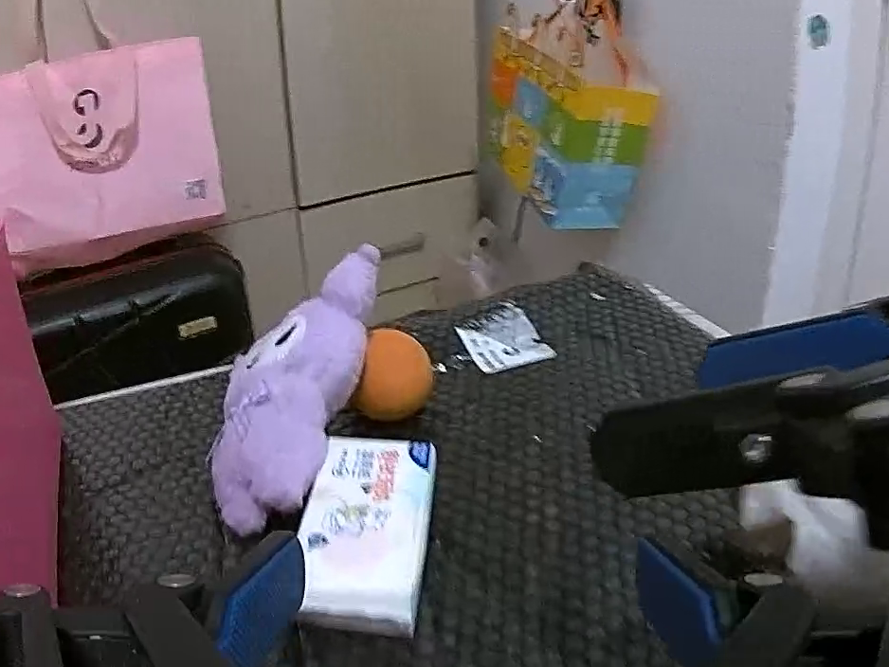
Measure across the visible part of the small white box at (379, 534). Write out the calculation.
Physical size ≈ 4.3 cm
Edges: (300, 524), (426, 541)
Apparent size = √((426 - 300)² + (541 - 524)²) = 127 px
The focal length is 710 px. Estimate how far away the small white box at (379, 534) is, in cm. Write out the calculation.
Distance = focal length · physical size / apparent size = 710 · 4.3 / 127 = 24.0 cm
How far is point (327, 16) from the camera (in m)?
0.966
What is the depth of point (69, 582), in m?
0.229
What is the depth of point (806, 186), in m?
0.690
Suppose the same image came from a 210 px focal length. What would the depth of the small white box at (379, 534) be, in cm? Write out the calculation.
Distance = focal length · physical size / apparent size = 210 · 4.3 / 127 = 7.1 cm
